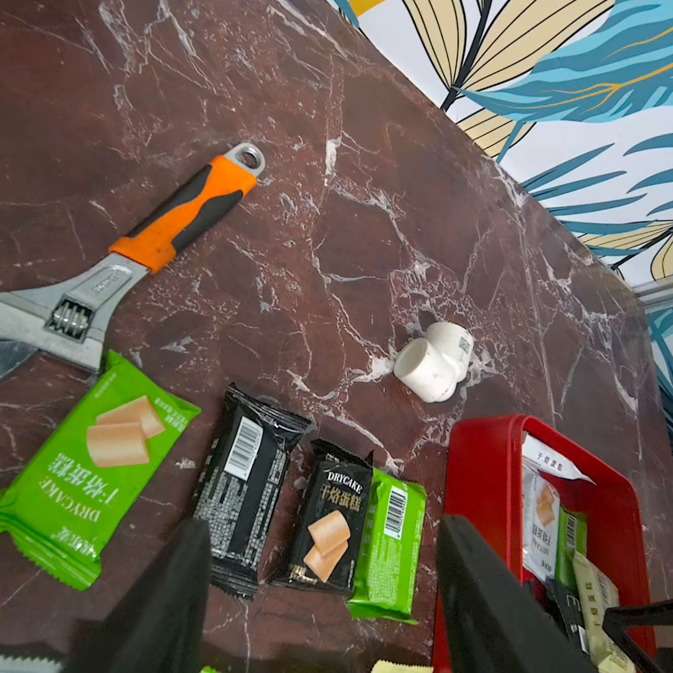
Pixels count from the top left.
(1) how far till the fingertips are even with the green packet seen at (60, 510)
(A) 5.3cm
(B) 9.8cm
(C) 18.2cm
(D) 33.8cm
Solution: A
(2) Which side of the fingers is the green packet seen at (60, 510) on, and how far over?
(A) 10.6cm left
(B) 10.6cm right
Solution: A
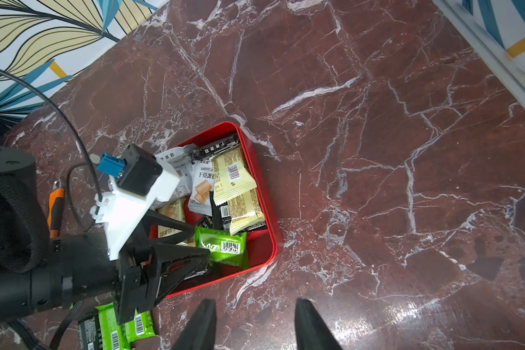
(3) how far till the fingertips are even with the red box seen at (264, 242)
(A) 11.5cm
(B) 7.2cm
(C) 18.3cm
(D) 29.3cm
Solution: C
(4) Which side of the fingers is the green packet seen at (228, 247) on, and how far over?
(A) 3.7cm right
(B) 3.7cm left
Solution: B
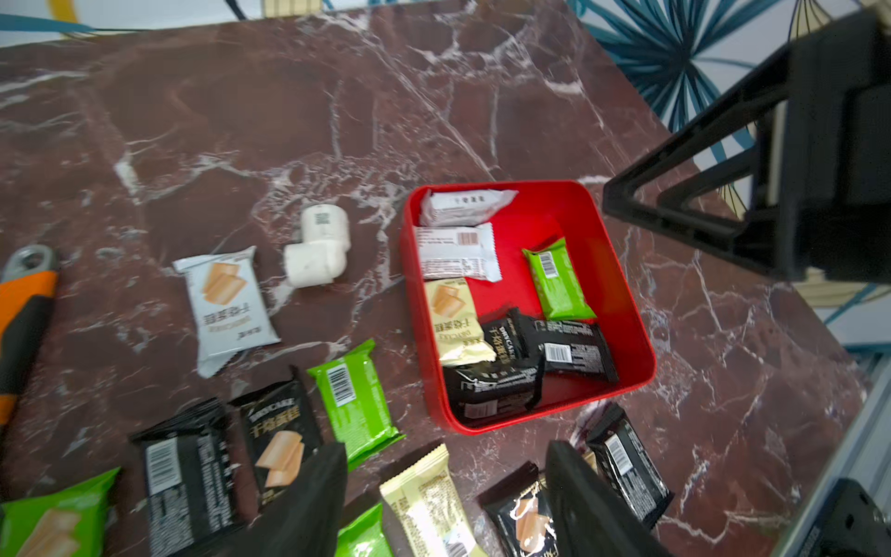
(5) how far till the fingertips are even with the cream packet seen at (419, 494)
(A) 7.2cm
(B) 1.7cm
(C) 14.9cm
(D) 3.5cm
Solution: A
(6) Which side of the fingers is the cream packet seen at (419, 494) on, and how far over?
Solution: 1.8cm left
